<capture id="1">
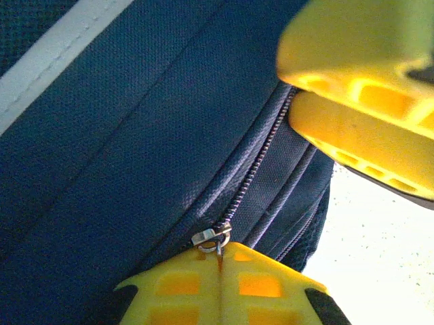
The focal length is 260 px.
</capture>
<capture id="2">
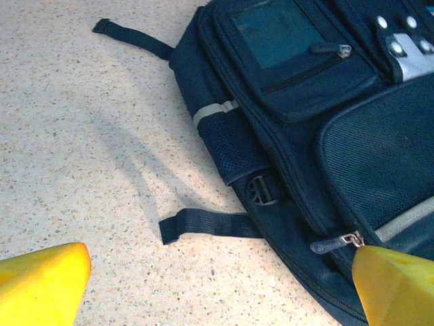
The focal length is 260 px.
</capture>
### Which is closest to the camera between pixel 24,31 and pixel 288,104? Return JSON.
{"answer": "pixel 288,104"}

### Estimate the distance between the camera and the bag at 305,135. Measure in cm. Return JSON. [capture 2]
{"answer_cm": 24.5}

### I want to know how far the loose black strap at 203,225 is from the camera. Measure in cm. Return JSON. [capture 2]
{"answer_cm": 26.6}

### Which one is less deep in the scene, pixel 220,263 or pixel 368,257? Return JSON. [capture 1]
{"answer": "pixel 220,263"}

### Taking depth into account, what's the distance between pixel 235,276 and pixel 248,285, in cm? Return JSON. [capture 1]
{"answer_cm": 0.5}

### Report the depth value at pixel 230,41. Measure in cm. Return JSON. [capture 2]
{"answer_cm": 28.0}

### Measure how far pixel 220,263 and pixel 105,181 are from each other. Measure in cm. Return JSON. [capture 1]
{"answer_cm": 4.0}

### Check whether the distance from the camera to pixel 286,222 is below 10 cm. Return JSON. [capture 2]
{"answer": false}

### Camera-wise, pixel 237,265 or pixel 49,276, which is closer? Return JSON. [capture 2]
{"answer": "pixel 49,276"}

